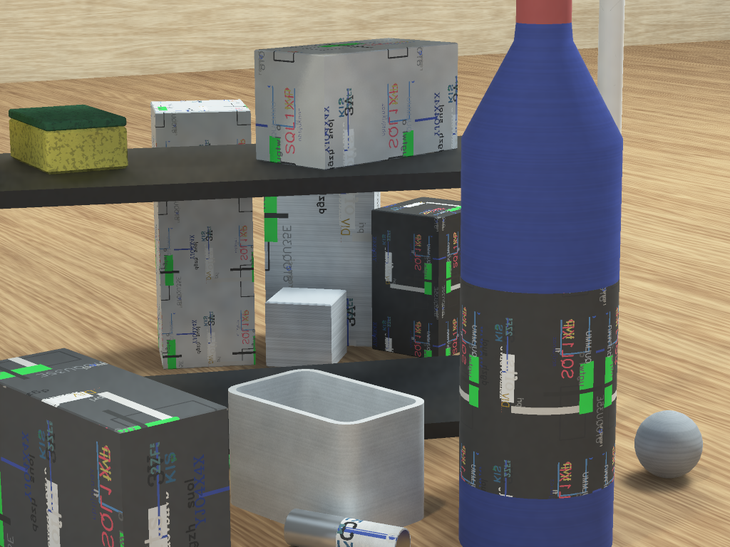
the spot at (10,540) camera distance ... 97 centimeters
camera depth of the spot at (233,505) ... 105 centimeters
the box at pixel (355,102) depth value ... 116 centimeters
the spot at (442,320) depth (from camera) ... 137 centimeters
